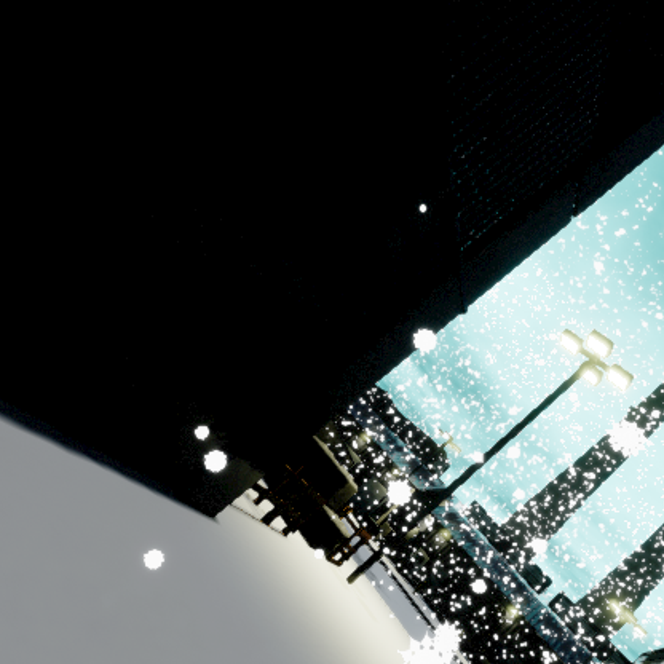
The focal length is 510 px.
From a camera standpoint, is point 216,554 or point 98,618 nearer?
point 98,618

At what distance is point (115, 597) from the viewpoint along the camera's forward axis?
12.3ft

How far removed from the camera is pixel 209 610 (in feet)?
16.1

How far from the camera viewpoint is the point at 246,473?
23.3 feet

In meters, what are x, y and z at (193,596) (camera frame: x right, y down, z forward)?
(-1.30, 2.55, 4.86)

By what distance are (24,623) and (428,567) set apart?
5246cm

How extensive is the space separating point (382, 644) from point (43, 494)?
9.98 meters

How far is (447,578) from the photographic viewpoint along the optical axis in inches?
1884

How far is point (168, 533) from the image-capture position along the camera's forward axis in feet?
17.9

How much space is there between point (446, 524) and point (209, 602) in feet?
142

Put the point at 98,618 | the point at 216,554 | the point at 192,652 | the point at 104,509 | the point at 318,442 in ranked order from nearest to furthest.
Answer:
the point at 98,618 < the point at 192,652 < the point at 104,509 < the point at 216,554 < the point at 318,442

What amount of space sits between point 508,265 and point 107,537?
6.54 metres

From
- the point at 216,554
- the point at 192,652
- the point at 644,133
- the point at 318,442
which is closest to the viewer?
the point at 192,652

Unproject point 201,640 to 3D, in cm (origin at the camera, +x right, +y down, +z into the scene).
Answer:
(-110, 267, 432)

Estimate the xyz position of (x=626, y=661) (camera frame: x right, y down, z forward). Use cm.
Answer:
(2688, 3002, 4229)

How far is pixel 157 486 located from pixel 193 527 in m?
0.68

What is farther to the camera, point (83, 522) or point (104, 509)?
point (104, 509)

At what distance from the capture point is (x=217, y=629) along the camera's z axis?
4738 millimetres

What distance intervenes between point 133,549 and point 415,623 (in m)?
24.3

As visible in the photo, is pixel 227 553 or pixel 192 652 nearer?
pixel 192 652

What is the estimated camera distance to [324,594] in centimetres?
988

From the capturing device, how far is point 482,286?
7889 millimetres

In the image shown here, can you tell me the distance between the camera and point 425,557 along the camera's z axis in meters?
49.7
